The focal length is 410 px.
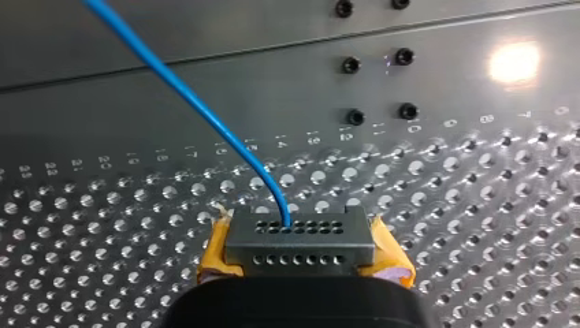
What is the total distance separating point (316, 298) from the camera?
7.9cm

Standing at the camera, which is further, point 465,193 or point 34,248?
point 34,248

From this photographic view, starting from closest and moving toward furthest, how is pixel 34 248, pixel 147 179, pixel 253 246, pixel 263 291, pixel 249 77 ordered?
1. pixel 263 291
2. pixel 253 246
3. pixel 249 77
4. pixel 147 179
5. pixel 34 248

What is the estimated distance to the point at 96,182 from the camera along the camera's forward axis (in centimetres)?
28.0

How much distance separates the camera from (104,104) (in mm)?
264

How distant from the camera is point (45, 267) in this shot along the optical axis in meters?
0.302

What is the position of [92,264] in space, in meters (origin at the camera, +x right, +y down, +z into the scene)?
(-0.143, 0.064, 0.297)

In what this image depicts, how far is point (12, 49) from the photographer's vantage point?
261mm

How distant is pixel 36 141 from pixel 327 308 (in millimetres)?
272

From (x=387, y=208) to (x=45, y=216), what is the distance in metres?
0.236

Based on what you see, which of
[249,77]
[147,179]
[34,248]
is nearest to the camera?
[249,77]

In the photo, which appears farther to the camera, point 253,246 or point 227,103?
point 227,103

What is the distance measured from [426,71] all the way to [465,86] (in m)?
0.024

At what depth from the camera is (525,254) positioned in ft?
0.838

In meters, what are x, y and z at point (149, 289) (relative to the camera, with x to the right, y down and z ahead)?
(-0.102, 0.082, 0.297)

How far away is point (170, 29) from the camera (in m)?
0.246

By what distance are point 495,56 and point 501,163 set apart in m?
0.061

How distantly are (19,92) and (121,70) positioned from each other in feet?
0.239

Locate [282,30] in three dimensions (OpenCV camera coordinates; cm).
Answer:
(-0.5, -8.4, 23.8)

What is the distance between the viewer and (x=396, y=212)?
0.258 meters

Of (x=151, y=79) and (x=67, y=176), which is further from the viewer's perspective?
(x=67, y=176)

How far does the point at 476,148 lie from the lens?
0.242 m

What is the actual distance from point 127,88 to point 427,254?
21.7cm
